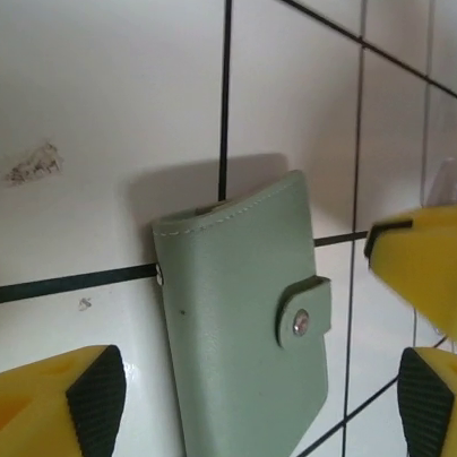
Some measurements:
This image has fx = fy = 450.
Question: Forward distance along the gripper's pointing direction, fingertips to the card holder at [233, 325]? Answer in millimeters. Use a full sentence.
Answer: For the fingertips to be even with the card holder at [233, 325], the arm must advance 39 millimeters.

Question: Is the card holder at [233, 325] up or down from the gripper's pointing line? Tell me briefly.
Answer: Move the gripper down.

